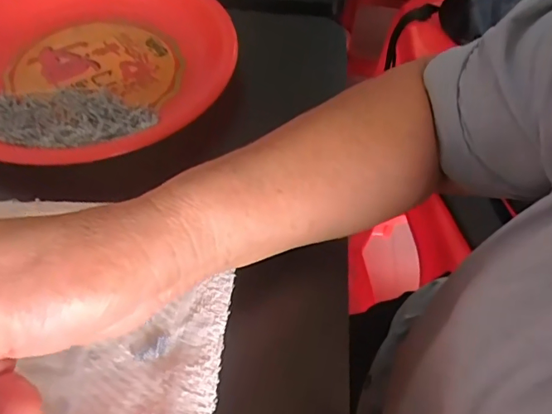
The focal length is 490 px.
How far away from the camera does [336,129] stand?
0.276 metres

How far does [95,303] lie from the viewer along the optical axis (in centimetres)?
18.6

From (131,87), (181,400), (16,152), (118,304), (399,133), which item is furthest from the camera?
(131,87)

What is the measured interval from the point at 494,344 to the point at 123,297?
173mm

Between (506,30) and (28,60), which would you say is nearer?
(506,30)

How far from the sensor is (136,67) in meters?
0.414

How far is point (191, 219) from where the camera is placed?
21.8 cm

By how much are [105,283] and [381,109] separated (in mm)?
187

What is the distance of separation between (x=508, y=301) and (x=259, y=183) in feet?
0.449

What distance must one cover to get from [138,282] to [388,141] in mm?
163

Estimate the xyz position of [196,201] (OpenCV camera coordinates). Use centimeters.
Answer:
(-3.5, -0.2, 22.1)

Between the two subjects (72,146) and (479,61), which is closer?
(479,61)

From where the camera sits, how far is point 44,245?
18.2 centimetres

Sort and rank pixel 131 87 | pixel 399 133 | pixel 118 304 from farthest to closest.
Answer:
pixel 131 87
pixel 399 133
pixel 118 304

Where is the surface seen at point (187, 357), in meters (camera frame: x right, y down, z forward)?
(-0.046, 0.081, 0.266)

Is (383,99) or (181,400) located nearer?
(181,400)

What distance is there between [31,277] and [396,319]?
1.092ft

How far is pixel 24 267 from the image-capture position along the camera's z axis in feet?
0.573

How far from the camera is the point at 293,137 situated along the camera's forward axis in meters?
0.264

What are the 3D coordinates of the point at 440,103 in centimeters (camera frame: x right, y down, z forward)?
(10.1, -6.4, 29.2)

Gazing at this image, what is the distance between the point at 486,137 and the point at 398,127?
0.051m

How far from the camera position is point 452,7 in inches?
33.01

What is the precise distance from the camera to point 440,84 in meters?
0.297
